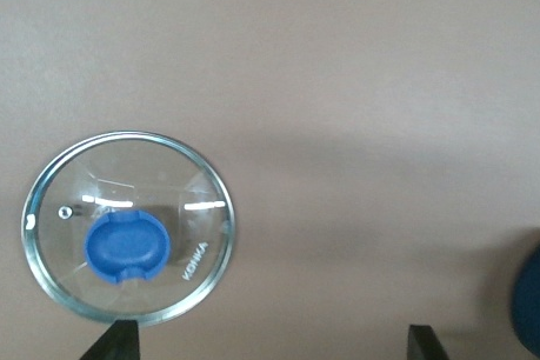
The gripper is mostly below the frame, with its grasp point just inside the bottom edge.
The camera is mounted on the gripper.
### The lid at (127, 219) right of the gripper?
no

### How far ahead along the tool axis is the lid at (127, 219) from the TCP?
0.186 m

